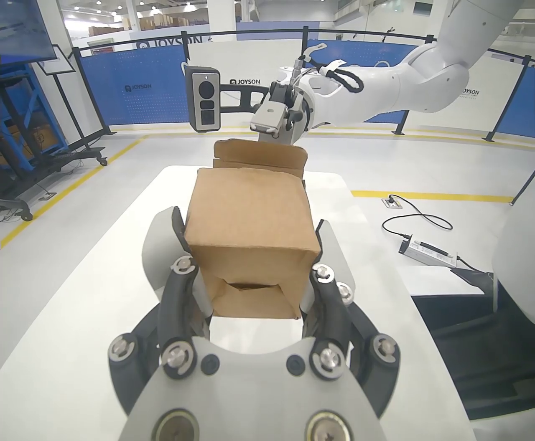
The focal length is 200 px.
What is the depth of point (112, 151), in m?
2.50
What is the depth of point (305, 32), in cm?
214.9
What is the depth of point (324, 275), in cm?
8.7
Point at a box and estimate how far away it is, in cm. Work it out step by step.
Location: (251, 238)
Edge pixels: (186, 226), (314, 231)
Apparent size = sqrt((314 - 186)^2 + (231 - 226)^2) = 128 px
Physical size ≈ 6.5 cm
Depth = focal length * physical size / apparent size = 200 * 6.5 / 128 = 10.2 cm
